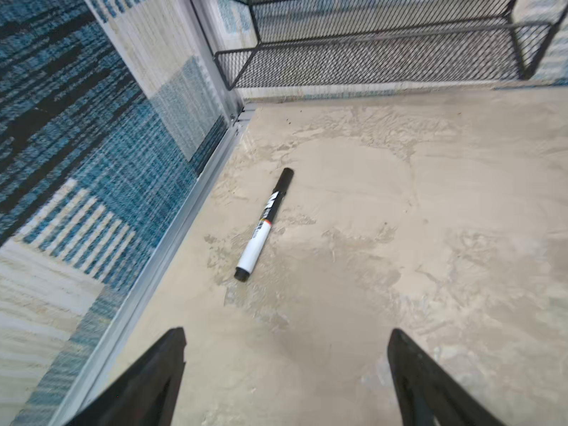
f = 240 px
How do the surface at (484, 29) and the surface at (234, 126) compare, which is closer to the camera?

The surface at (484, 29) is closer.

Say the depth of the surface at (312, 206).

It's 283 mm away.

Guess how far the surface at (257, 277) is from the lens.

Estimated at 247 mm.

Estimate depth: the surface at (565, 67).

The camera is 314 mm from the surface at (565, 67).

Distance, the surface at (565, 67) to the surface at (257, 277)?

I get 476 mm.

